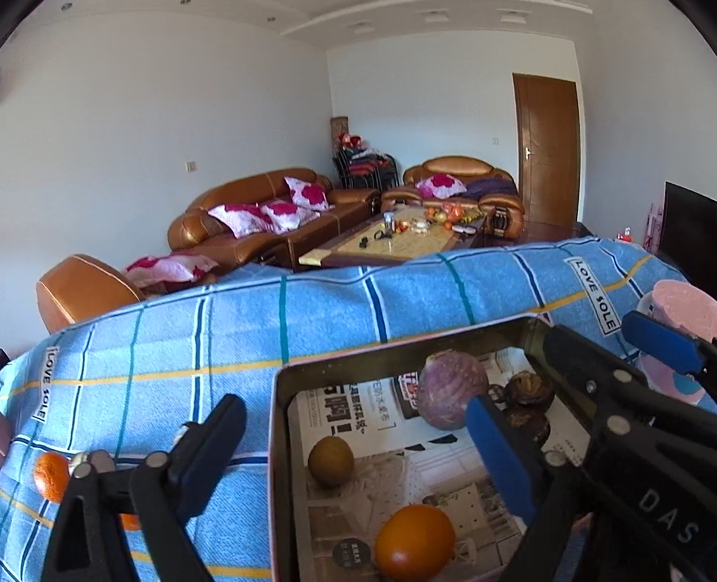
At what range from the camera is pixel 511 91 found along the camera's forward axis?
289.0 centimetres

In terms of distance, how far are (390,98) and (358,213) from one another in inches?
82.85

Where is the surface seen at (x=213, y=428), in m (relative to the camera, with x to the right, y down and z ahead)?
(-0.047, 0.044, 0.081)

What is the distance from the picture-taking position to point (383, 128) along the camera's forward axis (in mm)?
3782

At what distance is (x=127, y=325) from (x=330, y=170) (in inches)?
164.22

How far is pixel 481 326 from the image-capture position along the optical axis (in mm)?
200

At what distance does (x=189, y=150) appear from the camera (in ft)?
6.957

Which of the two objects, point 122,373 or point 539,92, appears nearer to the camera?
point 122,373

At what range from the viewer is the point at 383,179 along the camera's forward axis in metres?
3.653

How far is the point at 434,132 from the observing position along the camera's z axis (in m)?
3.555

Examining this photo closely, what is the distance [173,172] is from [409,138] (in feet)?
9.932

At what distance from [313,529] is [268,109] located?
144.52 inches

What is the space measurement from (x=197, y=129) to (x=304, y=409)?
9.459 ft

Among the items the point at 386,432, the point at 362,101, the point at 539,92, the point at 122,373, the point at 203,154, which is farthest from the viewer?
the point at 362,101

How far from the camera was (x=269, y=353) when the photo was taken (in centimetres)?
22.5

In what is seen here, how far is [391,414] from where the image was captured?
19.0 cm

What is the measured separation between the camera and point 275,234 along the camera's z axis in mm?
2030

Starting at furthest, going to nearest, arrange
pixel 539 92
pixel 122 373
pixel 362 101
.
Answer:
pixel 362 101, pixel 539 92, pixel 122 373

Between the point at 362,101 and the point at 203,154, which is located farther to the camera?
the point at 362,101

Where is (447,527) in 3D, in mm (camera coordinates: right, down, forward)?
(39, 102, 94)

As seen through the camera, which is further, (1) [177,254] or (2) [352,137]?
(2) [352,137]

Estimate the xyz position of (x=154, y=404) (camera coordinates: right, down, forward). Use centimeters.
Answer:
(-17.3, 9.2, 19.5)

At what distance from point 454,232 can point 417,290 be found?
1519 mm
